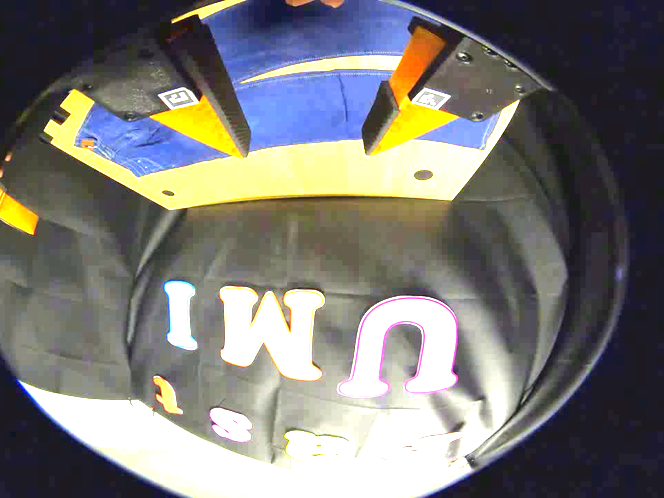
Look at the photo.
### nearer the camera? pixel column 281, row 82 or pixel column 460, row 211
pixel column 281, row 82

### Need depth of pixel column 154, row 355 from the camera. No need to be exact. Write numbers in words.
sixty-four centimetres

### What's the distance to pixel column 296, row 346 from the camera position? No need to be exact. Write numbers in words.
sixty-one centimetres

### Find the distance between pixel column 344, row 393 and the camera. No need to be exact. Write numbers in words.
fifty-five centimetres

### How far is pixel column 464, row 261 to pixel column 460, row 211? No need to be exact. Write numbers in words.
twenty centimetres

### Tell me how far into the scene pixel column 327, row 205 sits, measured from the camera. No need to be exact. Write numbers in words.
seventy-four centimetres

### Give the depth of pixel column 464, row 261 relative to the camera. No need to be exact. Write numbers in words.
sixty-five centimetres

